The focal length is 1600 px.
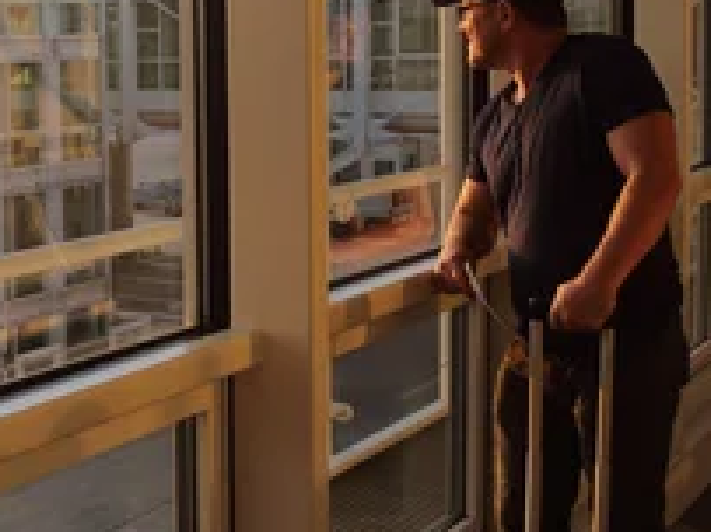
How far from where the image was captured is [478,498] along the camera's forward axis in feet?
12.7

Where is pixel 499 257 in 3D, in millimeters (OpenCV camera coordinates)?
(316, -21, 3730)

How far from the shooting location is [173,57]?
287 centimetres

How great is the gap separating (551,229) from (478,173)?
297 mm

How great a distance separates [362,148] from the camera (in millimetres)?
3853

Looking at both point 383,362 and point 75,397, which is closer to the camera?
point 75,397

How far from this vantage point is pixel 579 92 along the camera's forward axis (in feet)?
9.68

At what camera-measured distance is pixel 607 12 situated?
5.11 meters

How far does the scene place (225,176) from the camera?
2.83m

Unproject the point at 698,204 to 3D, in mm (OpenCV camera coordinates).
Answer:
(1129, -209, 5645)

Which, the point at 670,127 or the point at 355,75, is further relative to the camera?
the point at 355,75

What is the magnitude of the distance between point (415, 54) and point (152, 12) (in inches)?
51.5

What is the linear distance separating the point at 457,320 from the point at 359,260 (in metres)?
0.36

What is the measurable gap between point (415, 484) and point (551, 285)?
1.04m

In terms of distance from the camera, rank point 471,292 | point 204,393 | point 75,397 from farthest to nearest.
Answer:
point 471,292, point 204,393, point 75,397

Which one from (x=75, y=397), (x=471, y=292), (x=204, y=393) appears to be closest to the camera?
(x=75, y=397)

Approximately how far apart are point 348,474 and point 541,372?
101cm

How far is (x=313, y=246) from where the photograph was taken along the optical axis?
269 centimetres

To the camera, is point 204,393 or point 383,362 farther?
point 383,362

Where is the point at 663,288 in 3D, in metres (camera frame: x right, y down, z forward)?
(0.56, 0.04, 3.12)

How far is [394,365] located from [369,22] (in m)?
0.86

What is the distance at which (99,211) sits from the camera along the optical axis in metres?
3.00

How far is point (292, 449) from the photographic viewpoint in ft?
8.90
